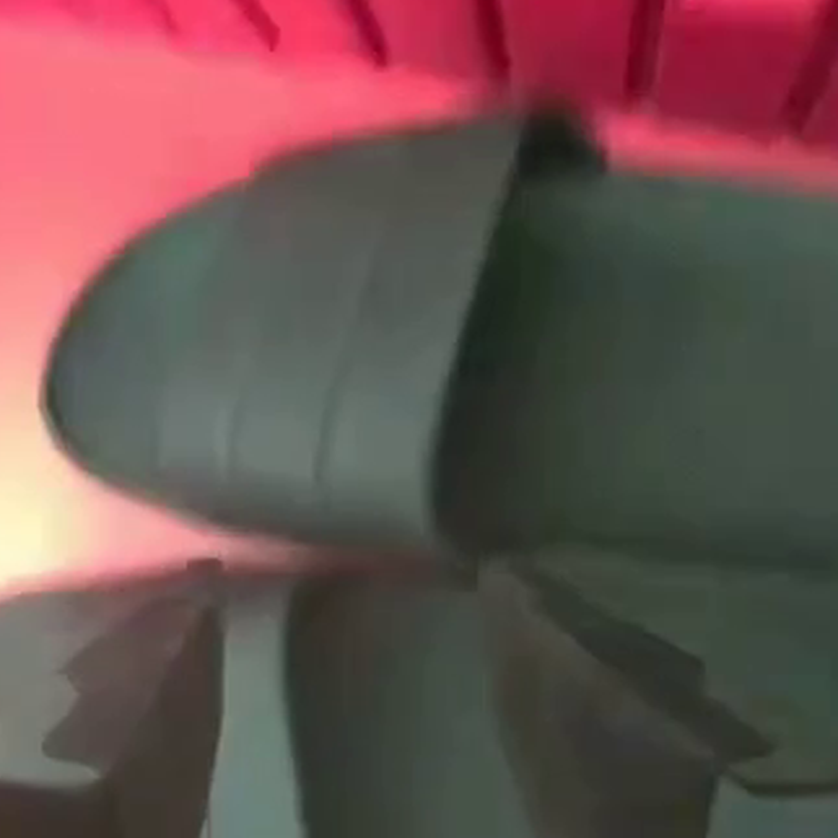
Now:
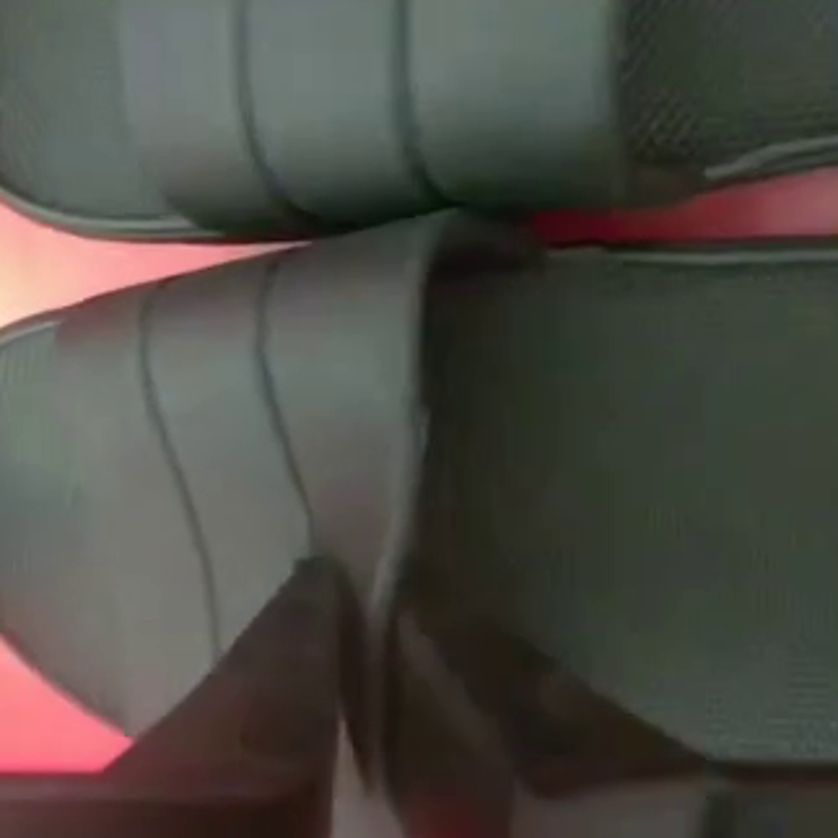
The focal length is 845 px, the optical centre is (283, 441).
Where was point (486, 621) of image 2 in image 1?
on the gripper
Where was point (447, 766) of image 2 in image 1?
on the gripper
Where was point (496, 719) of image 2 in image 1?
on the gripper
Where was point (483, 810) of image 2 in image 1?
on the gripper
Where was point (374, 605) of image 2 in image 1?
on the gripper
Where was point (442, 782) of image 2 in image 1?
on the gripper
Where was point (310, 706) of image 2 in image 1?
on the gripper
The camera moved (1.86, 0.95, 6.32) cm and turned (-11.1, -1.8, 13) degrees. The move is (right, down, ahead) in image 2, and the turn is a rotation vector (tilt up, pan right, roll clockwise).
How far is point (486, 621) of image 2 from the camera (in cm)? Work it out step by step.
In image 1: it moves with the camera, so can't triangulate
Depth ~ 8.5 cm
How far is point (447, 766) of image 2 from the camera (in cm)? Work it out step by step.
In image 1: it moves with the camera, so can't triangulate
Depth ~ 7.2 cm
